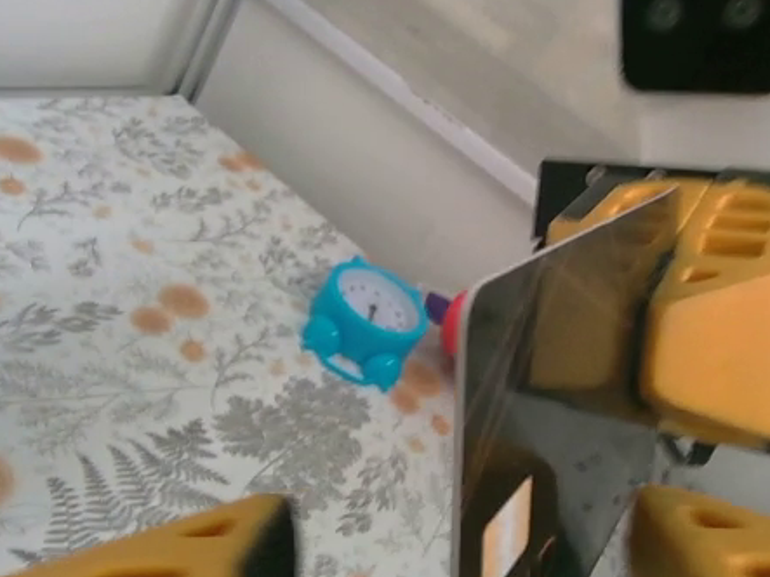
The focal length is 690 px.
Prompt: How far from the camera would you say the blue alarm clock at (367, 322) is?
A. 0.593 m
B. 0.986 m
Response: A.

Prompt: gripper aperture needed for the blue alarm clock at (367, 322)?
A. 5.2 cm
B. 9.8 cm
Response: B.

